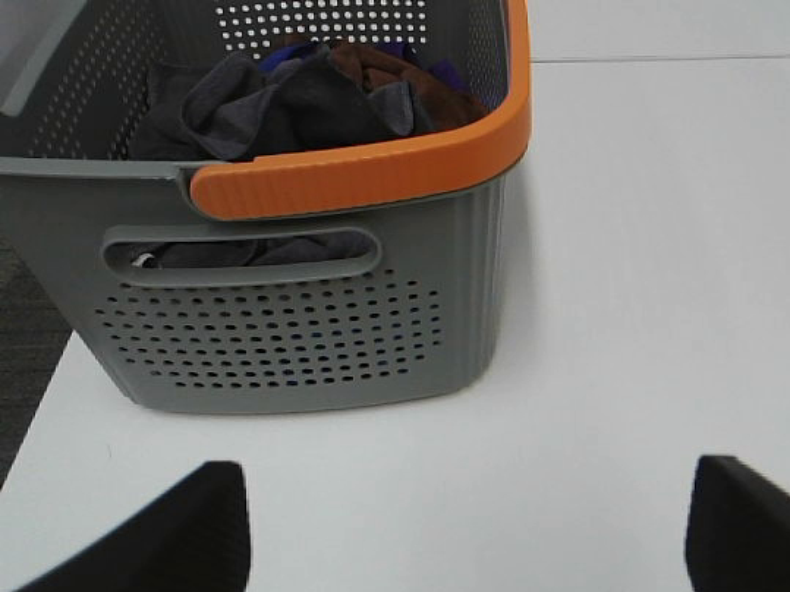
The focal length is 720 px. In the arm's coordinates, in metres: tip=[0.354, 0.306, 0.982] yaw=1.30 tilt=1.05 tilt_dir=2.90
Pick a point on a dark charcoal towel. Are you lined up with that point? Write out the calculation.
Dark charcoal towel: at (271, 110)
Going straight down, the gripper lands: below the image
Offset right in the image ≈ -0.108 m
Offset up in the image ≈ 0.291 m
Image right, in the arm's axes = (cos(yaw), sin(yaw)) = (cos(1.30), sin(1.30)) = (0.267, 0.964)
Image up, in the arm's axes = (-sin(yaw), cos(yaw)) = (-0.964, 0.267)
Move = offset right * image right + offset up * image up = -0.108 * (0.267, 0.964) + 0.291 * (-0.964, 0.267) = (-0.309, -0.026) m
Goal = tip + move = (0.354, 0.306) + (-0.309, -0.026) = (0.045, 0.280) m
Length of the move = sqrt((-0.309)^2 + (-0.026)^2) = 0.310 m
Lined up (within 0.02 m)? 0.310 >= 0.02, so no
